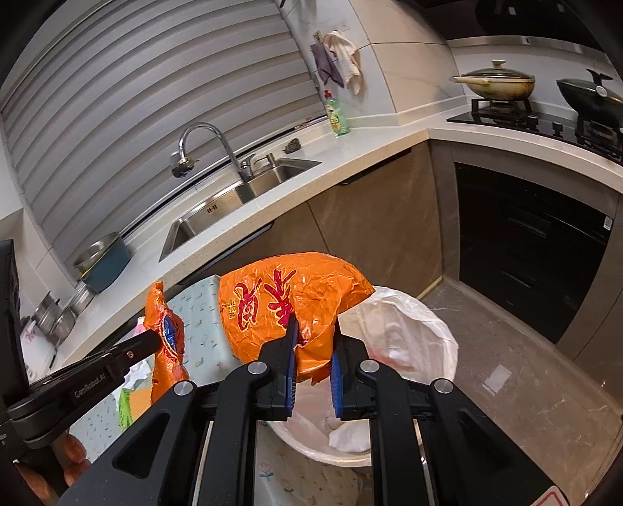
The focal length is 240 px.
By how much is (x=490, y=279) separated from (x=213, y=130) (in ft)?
4.145

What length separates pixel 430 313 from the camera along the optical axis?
276mm

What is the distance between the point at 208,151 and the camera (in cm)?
96.2

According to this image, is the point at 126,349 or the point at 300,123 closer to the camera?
the point at 126,349

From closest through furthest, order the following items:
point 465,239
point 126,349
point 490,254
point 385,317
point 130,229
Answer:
point 126,349
point 385,317
point 490,254
point 465,239
point 130,229

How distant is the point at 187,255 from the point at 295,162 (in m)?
0.529

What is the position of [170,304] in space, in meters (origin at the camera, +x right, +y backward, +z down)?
(-0.357, -0.523, 0.108)

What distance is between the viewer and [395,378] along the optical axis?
72 mm

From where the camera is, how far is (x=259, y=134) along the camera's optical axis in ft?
3.378

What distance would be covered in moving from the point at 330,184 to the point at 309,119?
2.363 ft

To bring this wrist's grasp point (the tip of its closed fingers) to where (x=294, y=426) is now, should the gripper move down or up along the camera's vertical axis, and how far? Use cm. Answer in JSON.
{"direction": "down", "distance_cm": 17.5}

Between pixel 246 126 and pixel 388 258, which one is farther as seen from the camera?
pixel 246 126

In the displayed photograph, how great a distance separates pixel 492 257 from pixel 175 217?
135.0 cm

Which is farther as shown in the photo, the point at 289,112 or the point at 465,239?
the point at 289,112

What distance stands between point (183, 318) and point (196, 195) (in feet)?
2.338

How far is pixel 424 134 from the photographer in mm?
675

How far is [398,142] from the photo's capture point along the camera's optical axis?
648 mm

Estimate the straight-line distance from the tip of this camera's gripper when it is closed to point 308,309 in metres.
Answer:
0.019

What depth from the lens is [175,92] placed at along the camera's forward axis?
75.1 cm

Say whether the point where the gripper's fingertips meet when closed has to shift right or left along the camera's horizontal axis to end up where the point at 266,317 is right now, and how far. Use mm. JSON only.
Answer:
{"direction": "left", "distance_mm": 28}

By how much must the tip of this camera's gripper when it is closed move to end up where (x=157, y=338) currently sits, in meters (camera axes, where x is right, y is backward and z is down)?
(-0.128, -0.032, 0.026)

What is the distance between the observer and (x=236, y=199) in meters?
0.985

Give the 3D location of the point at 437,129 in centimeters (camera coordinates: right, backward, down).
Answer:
(40.8, -62.7, -43.5)

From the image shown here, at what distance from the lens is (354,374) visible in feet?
0.257

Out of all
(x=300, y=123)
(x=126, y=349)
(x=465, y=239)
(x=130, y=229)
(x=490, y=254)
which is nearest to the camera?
(x=126, y=349)

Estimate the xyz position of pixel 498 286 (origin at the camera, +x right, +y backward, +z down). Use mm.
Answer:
(762, -774, 100)

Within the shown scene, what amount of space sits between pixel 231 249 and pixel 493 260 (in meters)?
0.916
